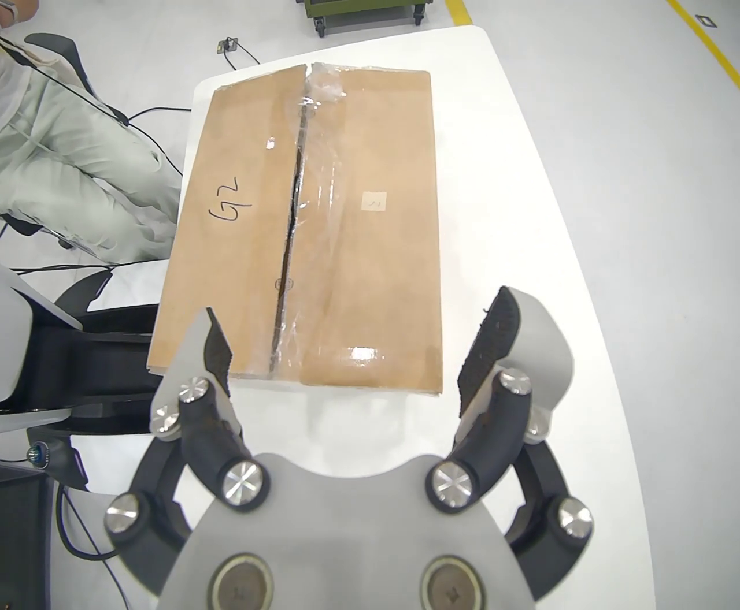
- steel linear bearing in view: 0
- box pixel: (346, 203)
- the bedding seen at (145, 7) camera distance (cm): Not in this picture
